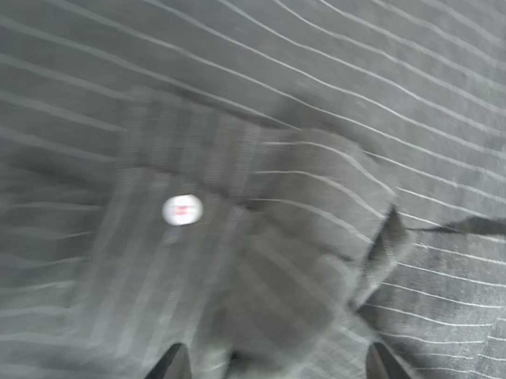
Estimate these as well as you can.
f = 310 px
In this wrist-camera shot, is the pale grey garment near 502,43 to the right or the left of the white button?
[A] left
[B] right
[B]

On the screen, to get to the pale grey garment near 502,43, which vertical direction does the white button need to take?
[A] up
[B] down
[A]

